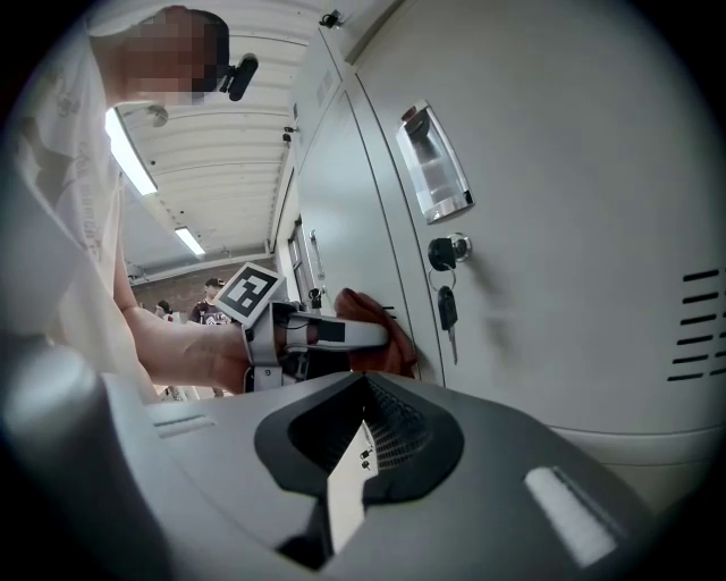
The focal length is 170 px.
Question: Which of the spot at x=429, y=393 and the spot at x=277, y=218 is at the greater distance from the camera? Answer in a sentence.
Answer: Of the two, the spot at x=429, y=393 and the spot at x=277, y=218, the farther is the spot at x=277, y=218.

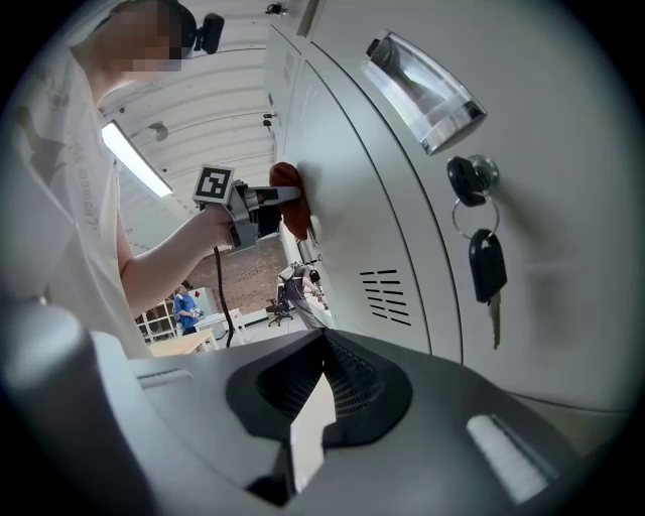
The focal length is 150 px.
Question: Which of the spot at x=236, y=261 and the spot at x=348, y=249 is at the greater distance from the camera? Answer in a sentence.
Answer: Of the two, the spot at x=236, y=261 and the spot at x=348, y=249, the farther is the spot at x=236, y=261.

